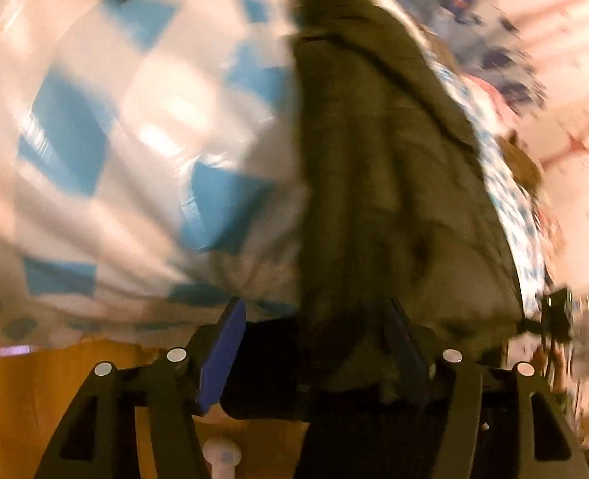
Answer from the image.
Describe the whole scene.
A black gripper points toward a dark olive-brown piece of fabric hanging over a shiny blue and white checkered covering. An orange-brown surface shows below, and the background at the upper right is blurry.
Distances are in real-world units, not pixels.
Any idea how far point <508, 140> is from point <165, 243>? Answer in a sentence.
I get 191.0 cm.
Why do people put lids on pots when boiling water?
A lid traps heat, so the water boils faster.
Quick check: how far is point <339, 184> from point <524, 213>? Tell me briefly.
~134.6 cm
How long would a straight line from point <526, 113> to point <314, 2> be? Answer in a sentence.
The distance is about 184.1 cm.
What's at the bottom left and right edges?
Black gripper fingers
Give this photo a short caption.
Gripper facing dark cloth and checkered covering
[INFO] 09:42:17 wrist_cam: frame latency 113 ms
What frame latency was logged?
113 ms
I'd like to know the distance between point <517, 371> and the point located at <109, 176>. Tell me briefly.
About 18.0 cm, straight-line.
